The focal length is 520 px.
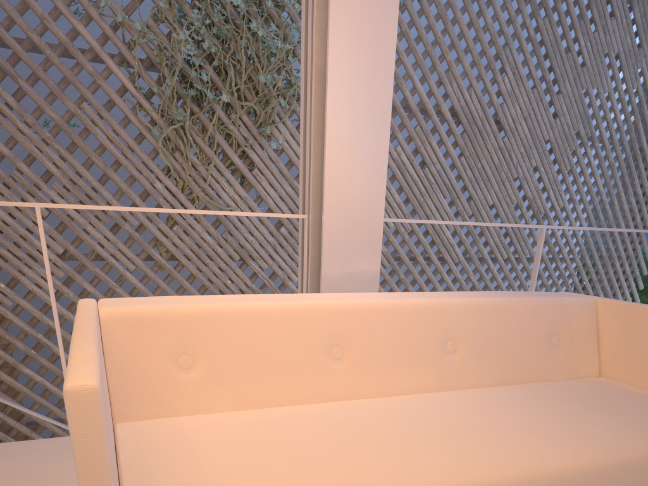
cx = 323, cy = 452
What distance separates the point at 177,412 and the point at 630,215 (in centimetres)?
447

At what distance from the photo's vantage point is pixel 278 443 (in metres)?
0.64

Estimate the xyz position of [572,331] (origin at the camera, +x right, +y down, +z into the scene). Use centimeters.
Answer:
(49, -24, 102)

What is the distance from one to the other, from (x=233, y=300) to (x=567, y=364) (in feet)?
2.16

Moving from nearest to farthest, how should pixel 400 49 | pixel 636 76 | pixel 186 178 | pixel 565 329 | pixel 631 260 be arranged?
pixel 565 329
pixel 186 178
pixel 400 49
pixel 636 76
pixel 631 260

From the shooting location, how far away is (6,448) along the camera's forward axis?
3.68ft

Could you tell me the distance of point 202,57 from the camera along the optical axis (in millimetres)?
2232

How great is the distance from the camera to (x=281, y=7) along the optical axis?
2.37m

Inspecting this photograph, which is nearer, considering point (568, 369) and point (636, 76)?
point (568, 369)

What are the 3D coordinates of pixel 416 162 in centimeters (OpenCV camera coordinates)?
(51, -162, 290)

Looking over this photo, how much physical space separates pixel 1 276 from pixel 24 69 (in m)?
1.22

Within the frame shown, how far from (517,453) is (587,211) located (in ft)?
12.6

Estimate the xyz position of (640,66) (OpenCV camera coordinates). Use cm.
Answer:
(207, -253, 342)

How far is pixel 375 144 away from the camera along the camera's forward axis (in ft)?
3.69

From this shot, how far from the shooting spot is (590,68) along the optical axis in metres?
3.23

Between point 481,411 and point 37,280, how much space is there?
7.21 ft

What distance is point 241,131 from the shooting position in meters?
2.31

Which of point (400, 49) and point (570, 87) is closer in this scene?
point (400, 49)

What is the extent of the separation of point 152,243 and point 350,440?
2.23 meters

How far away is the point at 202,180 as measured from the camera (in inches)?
95.5

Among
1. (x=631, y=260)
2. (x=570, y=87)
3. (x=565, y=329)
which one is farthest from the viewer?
(x=631, y=260)

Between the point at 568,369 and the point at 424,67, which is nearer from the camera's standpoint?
the point at 568,369

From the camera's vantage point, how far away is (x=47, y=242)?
2.23m
